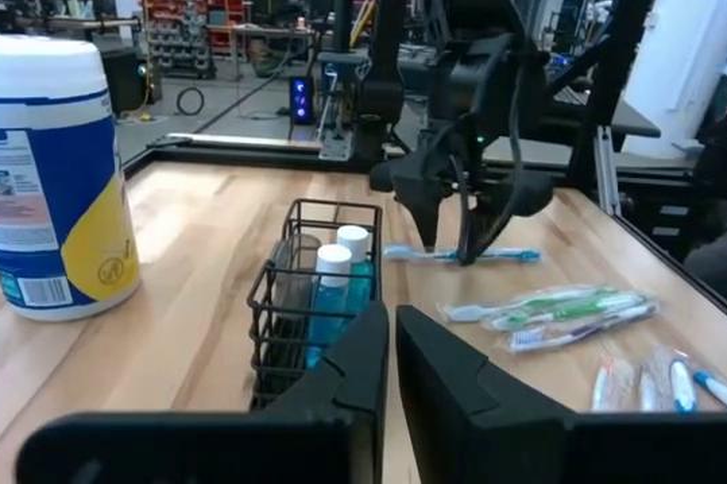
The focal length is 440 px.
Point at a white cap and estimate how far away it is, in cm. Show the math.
Pixel: (352, 235)
Edge pixels: (353, 225), (353, 262)
Span in pixels = 262 − 225 = 37 px
Actual span ≈ 2.8 cm
Depth = focal length × actual span ÷ span in pixels = 440 × 2.8 ÷ 37 = 33.3 cm
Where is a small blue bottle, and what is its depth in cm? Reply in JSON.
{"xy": [335, 255], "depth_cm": 29.1}
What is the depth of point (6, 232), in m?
0.327
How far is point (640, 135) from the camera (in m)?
0.914
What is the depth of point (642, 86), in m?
3.594
